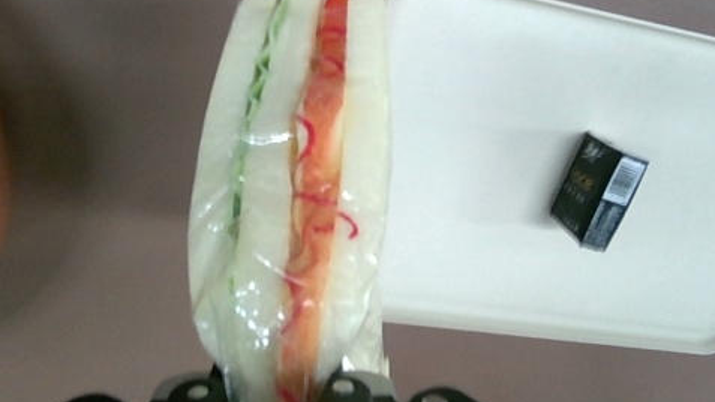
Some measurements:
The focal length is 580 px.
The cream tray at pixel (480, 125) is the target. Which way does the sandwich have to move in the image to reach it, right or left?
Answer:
right
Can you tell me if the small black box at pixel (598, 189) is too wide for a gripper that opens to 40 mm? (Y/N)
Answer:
Y
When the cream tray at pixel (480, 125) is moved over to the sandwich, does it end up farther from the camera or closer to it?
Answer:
closer
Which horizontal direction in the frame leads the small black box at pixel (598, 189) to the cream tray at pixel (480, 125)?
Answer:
left
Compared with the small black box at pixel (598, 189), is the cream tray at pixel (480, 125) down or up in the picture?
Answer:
up
